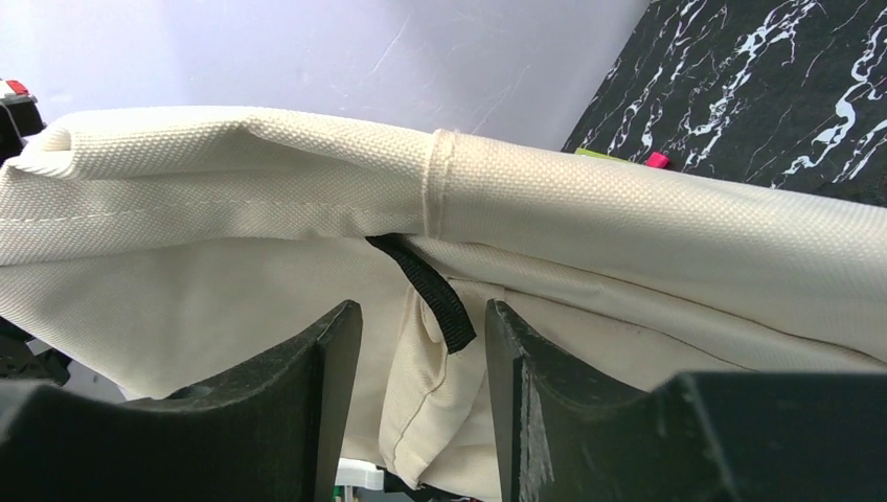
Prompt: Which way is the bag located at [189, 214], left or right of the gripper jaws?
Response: Left

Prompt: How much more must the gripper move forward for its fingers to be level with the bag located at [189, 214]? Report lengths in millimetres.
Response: 22 millimetres

